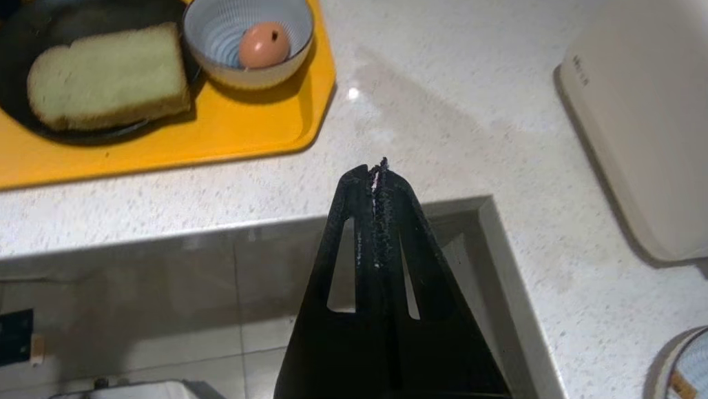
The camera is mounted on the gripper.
Q1. From where this photo was taken, how far away is the white appliance seen at column 672, row 107? (in cm) A rough figure will do.
A1. 35

Q2. From where this photo was taken, how far away is pixel column 158, row 131? (in cm) A rough figure will do.
A2. 40

Q3. From where this photo was taken, how far away is the bread seen at column 109, row 76? (in cm) A rough figure will do.
A3. 39

Q4. From where this photo was taken, how far away is the egg seen at column 263, row 44? (in cm) A rough figure will do.
A4. 40

Q5. From where this photo was taken, how far away is pixel column 148, row 322? (in cm) A rough figure will do.
A5. 112

Q6. From where this photo was taken, how far away is pixel column 255, row 346? (in cm) A rough figure will do.
A6. 113

Q7. Distance of pixel column 461, row 180 from the lens? (in cm) A rough figure will do.
A7. 43

Q8. how far is the egg seen at column 263, row 44 from the white appliance seen at column 672, row 107 in real life
(in cm) A rough figure will do.
A8. 34

